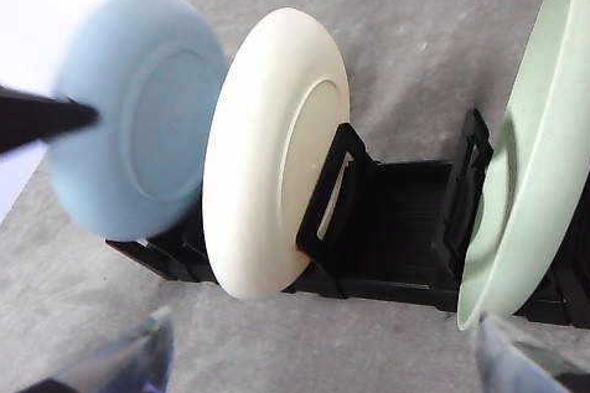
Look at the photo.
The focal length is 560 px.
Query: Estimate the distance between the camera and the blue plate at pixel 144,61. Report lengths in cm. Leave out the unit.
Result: 37.5
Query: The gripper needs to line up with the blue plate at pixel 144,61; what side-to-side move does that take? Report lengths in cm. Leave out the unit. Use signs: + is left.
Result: 12.1
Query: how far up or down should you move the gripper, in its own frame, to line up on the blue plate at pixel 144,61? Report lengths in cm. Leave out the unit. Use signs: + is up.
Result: 3.6
